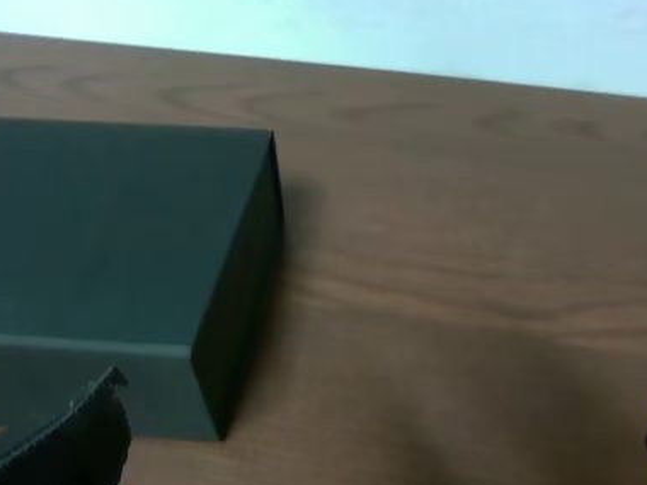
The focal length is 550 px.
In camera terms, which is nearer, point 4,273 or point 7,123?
point 4,273

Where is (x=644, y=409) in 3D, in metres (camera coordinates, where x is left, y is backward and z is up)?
(-0.179, -0.292, -0.094)

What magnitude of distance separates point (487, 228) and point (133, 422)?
0.269 meters

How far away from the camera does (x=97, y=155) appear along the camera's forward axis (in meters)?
0.356

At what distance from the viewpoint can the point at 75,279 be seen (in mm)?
280

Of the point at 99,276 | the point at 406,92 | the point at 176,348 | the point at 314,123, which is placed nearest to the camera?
the point at 176,348

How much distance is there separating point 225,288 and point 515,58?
0.432 metres

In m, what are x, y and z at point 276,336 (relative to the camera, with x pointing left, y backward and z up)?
(0.028, -0.348, -0.058)

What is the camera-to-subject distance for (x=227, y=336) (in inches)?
11.67

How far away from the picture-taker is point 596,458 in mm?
274

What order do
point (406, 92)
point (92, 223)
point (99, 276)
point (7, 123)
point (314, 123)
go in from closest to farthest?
1. point (99, 276)
2. point (92, 223)
3. point (7, 123)
4. point (314, 123)
5. point (406, 92)

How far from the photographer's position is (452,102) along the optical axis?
549 mm

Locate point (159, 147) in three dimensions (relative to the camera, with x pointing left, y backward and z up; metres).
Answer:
(0.102, -0.359, 0.060)

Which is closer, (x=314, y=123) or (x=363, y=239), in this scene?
(x=363, y=239)

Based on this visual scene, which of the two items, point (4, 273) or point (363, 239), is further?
point (363, 239)

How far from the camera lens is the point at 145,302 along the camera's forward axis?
0.267 m

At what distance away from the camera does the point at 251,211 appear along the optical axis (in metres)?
0.325

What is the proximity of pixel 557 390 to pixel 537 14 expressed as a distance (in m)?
0.392

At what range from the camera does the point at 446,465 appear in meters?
0.279

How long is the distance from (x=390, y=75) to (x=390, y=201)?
221 mm

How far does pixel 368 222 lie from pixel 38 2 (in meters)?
0.534

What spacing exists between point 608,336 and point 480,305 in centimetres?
8.1

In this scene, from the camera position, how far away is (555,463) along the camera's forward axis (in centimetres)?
27.4
